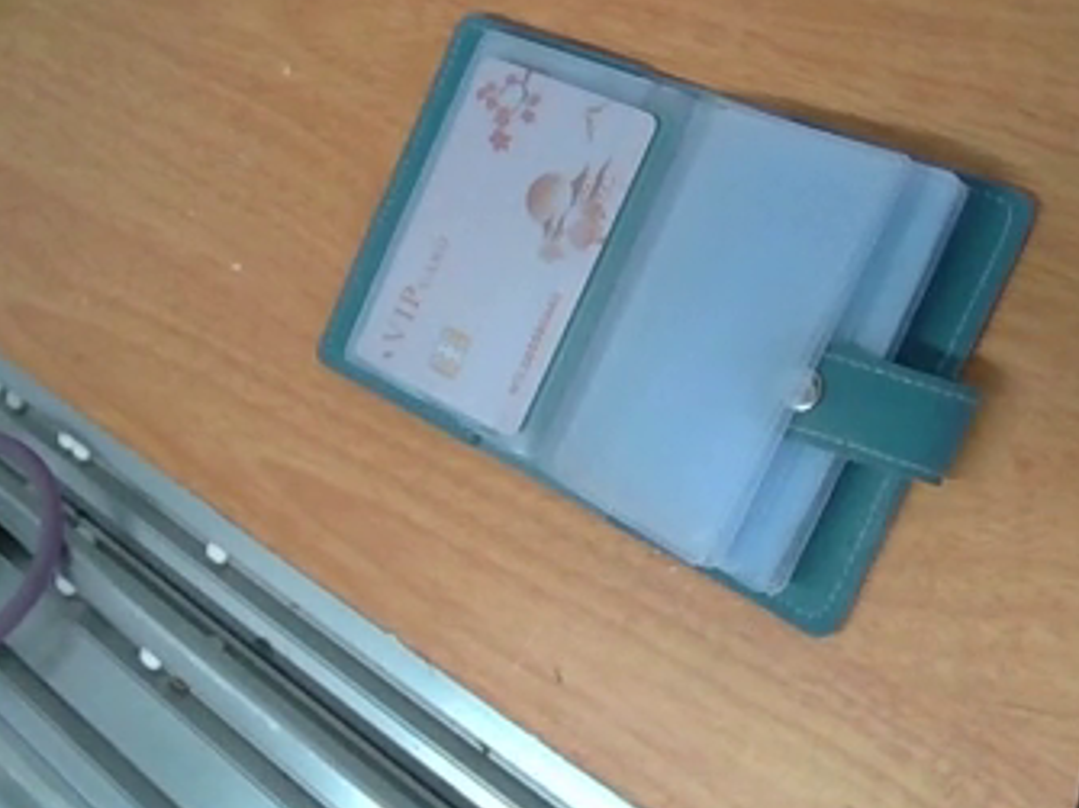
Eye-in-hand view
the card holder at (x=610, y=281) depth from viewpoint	29.8 centimetres.
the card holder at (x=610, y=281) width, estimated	9.6 centimetres.
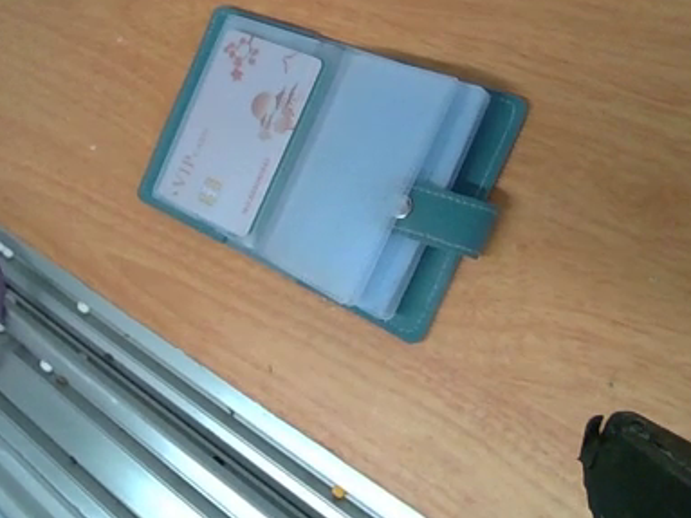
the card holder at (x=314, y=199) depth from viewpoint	28.9 centimetres.
